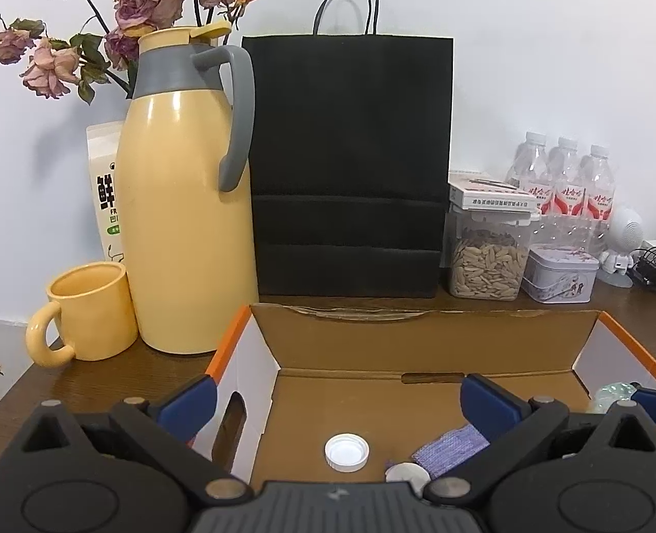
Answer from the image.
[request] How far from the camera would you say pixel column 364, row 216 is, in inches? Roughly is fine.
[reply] 18 inches.
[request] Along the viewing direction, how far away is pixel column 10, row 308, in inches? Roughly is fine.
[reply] 26 inches.
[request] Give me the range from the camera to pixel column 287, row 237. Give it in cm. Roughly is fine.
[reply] 48 centimetres.
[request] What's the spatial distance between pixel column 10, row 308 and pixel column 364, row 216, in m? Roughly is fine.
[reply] 0.84 metres.
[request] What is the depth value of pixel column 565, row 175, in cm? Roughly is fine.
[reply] 51 centimetres.
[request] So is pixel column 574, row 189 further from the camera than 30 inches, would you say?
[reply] No.
